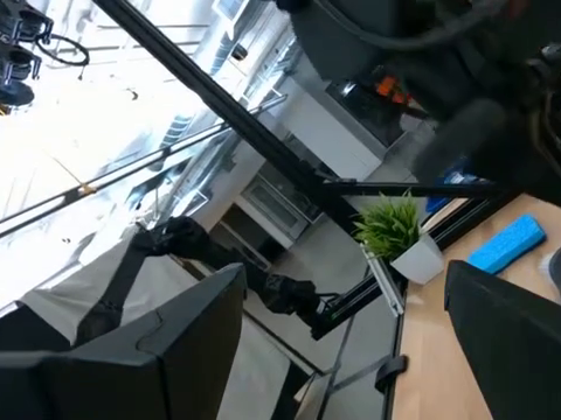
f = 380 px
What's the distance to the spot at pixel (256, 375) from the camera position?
Roughly 246.7 cm.
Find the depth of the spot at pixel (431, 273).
Roughly 60.5 cm.
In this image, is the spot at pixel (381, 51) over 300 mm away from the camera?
No.
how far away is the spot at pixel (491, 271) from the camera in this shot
Roughly 47.0 cm.
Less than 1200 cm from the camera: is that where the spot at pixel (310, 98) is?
Yes.
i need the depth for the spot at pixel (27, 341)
Roughly 178.4 cm.
